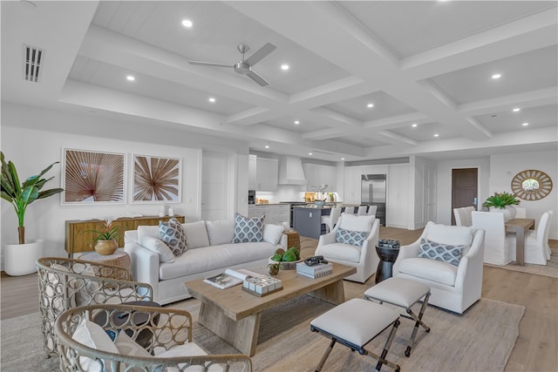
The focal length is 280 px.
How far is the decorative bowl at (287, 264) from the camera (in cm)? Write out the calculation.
Edges: (268, 259), (301, 261)
Real size ≈ 36.8 cm
Apparent size = √((301 − 268)² + (261 − 259)²) = 33 px
Distance from the camera = focal length × real size / apparent size = 280 × 36.8 / 33 = 312.2 cm
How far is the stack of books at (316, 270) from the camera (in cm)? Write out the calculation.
Edges: (295, 269), (332, 271)
Real size ≈ 37.6 cm
Apparent size = √((332 − 295)² + (271 − 269)²) = 37 px
Distance from the camera = focal length × real size / apparent size = 280 × 37.6 / 37 = 284.5 cm
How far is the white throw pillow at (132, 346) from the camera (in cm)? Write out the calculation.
Edges: (120, 331), (151, 356)
Real size ≈ 18.6 cm
Apparent size = √((151 − 120)² + (356 − 331)²) = 40 px
Distance from the camera = focal length × real size / apparent size = 280 × 18.6 / 40 = 130.2 cm
